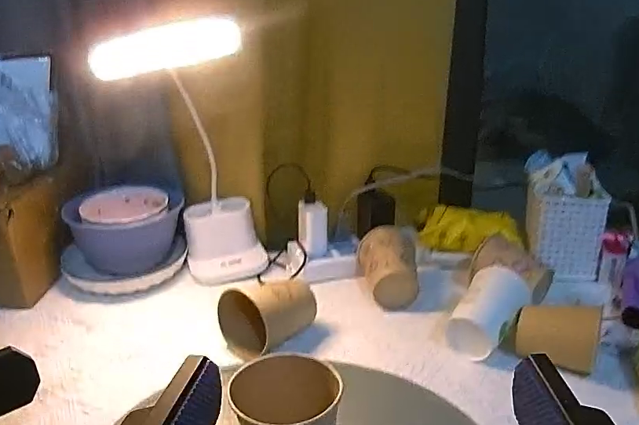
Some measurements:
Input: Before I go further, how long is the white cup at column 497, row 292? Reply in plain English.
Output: Tip to tip, the white cup at column 497, row 292 measures about 9.9 cm.
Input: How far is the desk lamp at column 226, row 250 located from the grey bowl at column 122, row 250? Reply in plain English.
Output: The desk lamp at column 226, row 250 and the grey bowl at column 122, row 250 sit about 13.8 cm from each other.
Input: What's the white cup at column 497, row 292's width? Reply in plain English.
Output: Width-wise, the white cup at column 497, row 292 comes in at 5.5 cm.
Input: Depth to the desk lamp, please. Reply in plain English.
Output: From where the picture was taken, the desk lamp is about 61.1 cm away.
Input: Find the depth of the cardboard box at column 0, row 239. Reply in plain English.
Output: The cardboard box at column 0, row 239 sits 43.5 cm from the camera.
